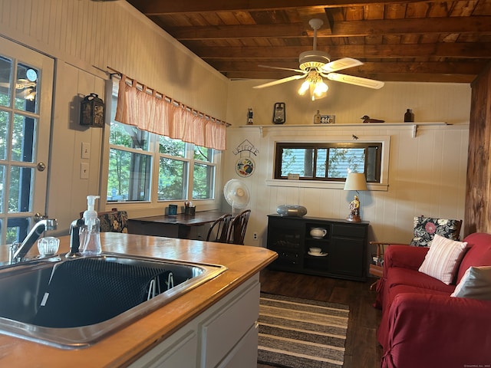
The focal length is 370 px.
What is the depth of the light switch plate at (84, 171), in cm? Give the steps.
Endpoints: (85, 162), (84, 179)
True size ≈ 14.1 cm
Size in pixels = √((85 - 84)² + (179 - 162)²) = 17 px
Depth = focal length × true size / size in pixels = 370 × 14.1 / 17 = 306.9 cm
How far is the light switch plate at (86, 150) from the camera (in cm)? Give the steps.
Endpoints: (86, 142), (85, 159)
True size ≈ 14.0 cm
Size in pixels = √((86 - 85)² + (159 - 142)²) = 17 px
Depth = focal length × true size / size in pixels = 370 × 14.0 / 17 = 304.7 cm
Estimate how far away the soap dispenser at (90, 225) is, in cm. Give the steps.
Endpoints: (90, 195), (90, 255)
True size ≈ 23.6 cm
Size in pixels = 255 - 195 = 60 px
Depth = focal length × true size / size in pixels = 370 × 23.6 / 60 = 145.5 cm
